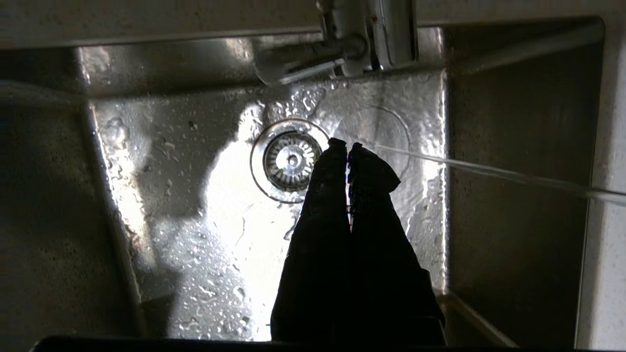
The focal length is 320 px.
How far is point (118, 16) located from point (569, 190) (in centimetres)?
42.1

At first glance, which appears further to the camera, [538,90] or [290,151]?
[290,151]

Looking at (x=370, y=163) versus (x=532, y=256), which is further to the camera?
(x=532, y=256)

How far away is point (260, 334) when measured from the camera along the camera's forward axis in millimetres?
486

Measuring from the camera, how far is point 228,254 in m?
0.456

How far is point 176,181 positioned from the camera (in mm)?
415

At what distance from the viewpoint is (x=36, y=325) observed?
0.264m

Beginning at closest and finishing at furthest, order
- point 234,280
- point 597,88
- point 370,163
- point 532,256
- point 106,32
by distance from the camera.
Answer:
point 370,163
point 106,32
point 597,88
point 532,256
point 234,280

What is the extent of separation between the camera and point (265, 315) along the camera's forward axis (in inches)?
19.03

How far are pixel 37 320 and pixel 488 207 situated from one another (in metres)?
0.504

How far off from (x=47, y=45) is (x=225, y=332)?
421 mm

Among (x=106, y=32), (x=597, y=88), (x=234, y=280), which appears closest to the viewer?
(x=106, y=32)

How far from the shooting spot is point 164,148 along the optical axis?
0.402 m

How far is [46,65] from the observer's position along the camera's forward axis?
0.223 meters

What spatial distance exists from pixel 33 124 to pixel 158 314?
0.292 meters

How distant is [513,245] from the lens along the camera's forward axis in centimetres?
40.5

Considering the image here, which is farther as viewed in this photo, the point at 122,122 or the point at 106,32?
the point at 122,122

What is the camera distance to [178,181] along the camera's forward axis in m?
0.416

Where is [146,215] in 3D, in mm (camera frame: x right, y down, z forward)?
(-221, 46, 415)

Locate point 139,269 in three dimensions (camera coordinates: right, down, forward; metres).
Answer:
(-0.239, 0.121, 0.429)

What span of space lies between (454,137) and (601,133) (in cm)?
18.1

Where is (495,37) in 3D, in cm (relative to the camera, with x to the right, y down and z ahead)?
(18.1, -14.4, 31.8)

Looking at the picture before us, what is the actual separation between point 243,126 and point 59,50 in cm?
23.8
